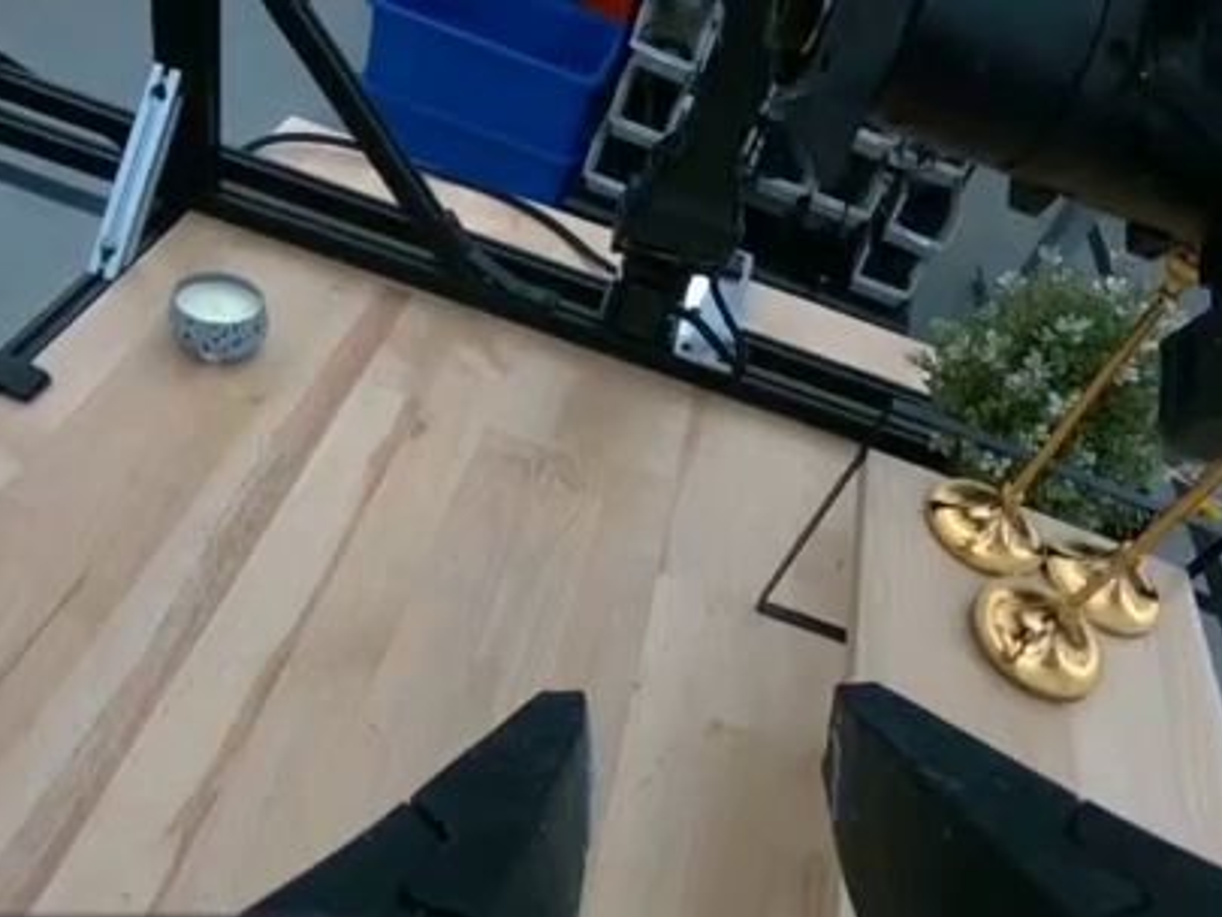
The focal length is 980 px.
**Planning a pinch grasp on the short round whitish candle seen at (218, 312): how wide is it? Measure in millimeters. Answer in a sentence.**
The width across the short round whitish candle seen at (218, 312) works out to 60 millimeters.

